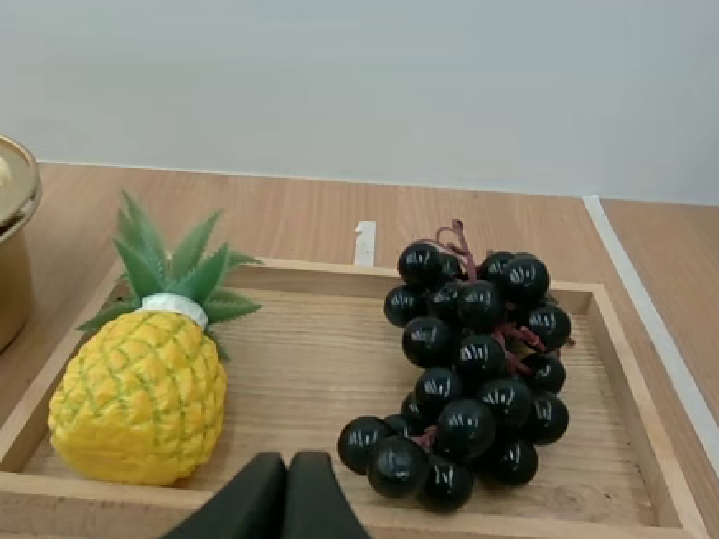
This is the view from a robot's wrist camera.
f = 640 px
1. Along the viewing direction, how far away is the wooden tray at column 574, row 538?
211 millimeters
2. Between the toy pineapple at column 140, row 396 and the spot at column 640, row 150, which is nearer the lens?
the toy pineapple at column 140, row 396
3. As seen in the photo, which lies farther from the camera: the spot at column 680, row 137 or the spot at column 335, row 318?
the spot at column 680, row 137
4. Which object has the greater depth, the spot at column 294, row 12 or the spot at column 66, row 460?
the spot at column 294, row 12
